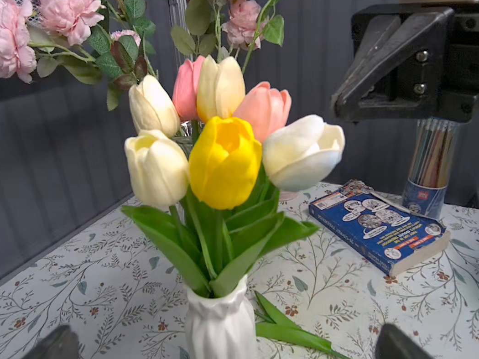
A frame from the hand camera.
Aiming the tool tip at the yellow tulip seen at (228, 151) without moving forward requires 2 millimeters right and 32 millimeters up.
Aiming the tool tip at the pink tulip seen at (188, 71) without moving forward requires 26 millimeters left and 43 millimeters up.
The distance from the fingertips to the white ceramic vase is 159 millimeters.
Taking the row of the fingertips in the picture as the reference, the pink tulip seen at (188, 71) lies above it.
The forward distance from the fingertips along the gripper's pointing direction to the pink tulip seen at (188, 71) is 173 millimeters.
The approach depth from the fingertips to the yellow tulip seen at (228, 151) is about 61 millimeters.
